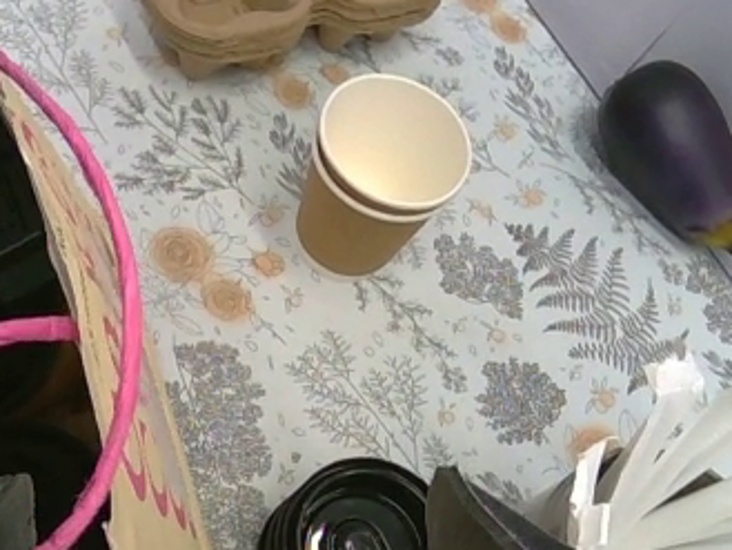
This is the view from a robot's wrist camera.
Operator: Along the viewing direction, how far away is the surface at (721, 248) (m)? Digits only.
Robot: 0.658
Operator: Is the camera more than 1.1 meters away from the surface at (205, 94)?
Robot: no
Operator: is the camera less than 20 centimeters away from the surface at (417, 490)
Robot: no
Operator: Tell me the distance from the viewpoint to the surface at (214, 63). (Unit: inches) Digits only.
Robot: 22.9
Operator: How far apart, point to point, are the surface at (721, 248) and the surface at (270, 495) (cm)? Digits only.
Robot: 37.7
